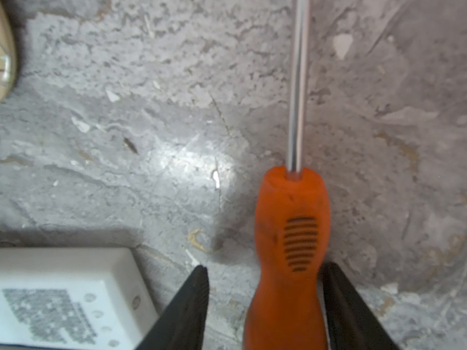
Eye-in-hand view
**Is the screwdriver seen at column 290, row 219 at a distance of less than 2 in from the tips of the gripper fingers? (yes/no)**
yes

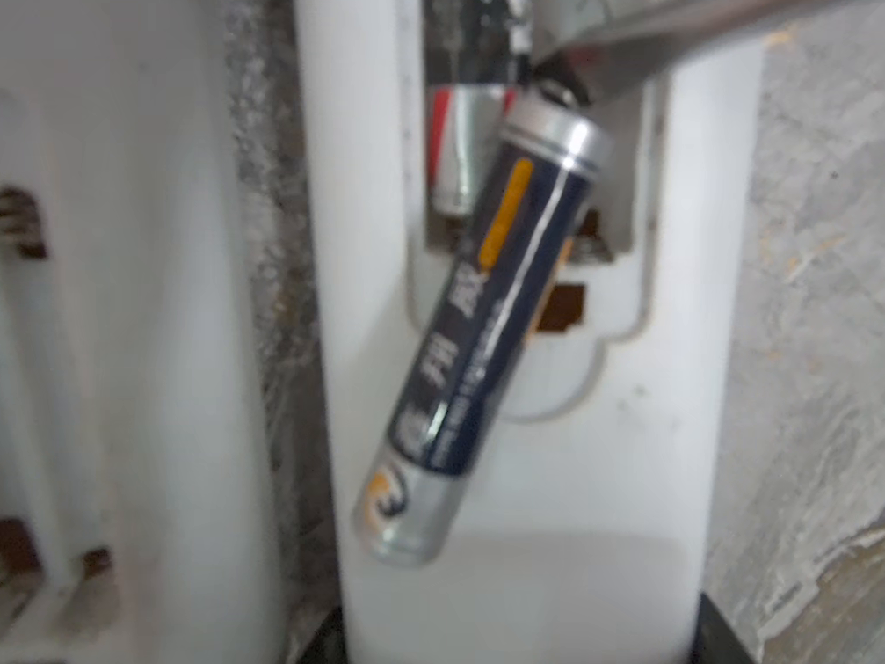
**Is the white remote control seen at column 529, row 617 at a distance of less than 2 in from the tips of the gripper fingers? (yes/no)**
yes

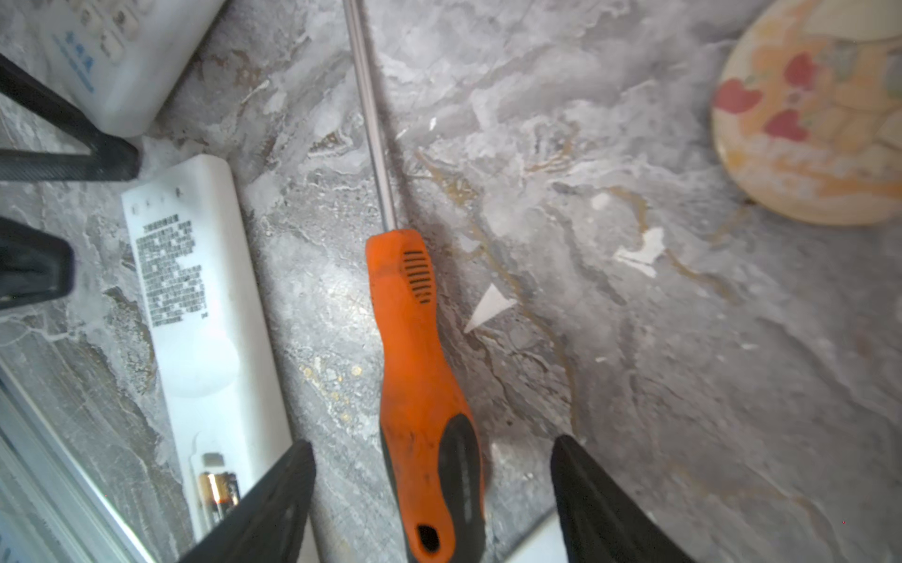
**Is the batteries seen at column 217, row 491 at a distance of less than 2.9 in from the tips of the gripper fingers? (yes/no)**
no

